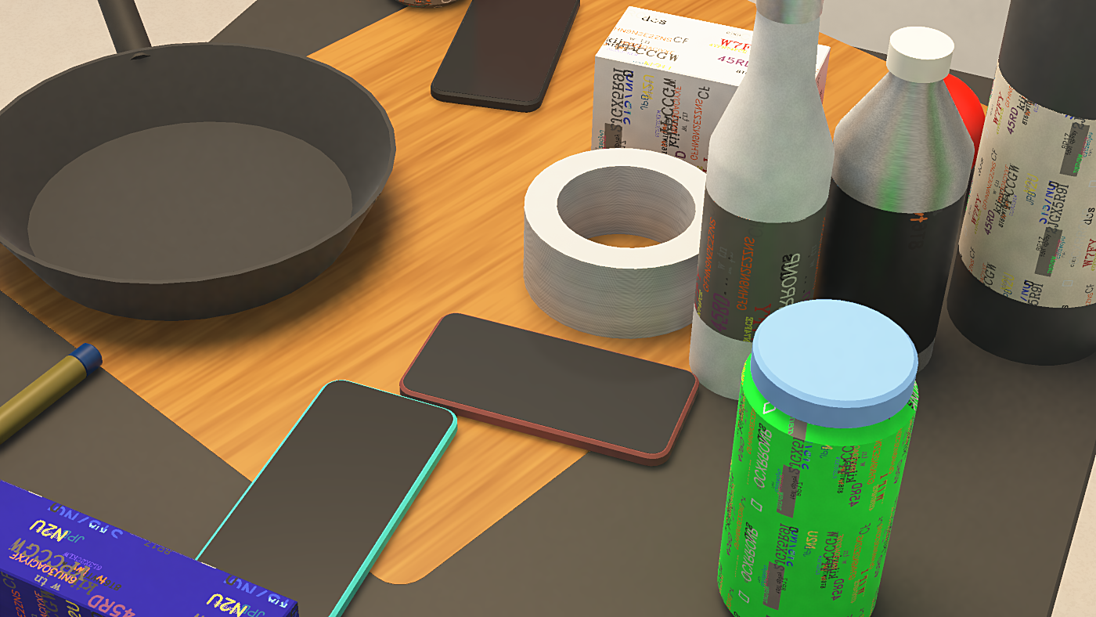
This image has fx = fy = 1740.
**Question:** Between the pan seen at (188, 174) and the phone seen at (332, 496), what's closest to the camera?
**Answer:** phone

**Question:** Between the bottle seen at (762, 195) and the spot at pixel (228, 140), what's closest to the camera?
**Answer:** bottle seen at (762, 195)

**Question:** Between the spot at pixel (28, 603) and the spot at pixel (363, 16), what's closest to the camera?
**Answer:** spot at pixel (28, 603)

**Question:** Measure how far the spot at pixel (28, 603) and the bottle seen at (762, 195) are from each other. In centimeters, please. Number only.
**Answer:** 37.9

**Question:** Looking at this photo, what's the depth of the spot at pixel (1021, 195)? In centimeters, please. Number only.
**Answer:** 86.9

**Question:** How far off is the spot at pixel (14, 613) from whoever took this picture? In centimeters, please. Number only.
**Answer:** 76.7

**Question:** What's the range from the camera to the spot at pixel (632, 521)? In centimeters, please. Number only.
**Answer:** 83.1

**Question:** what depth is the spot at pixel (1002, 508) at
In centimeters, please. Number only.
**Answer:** 84.3

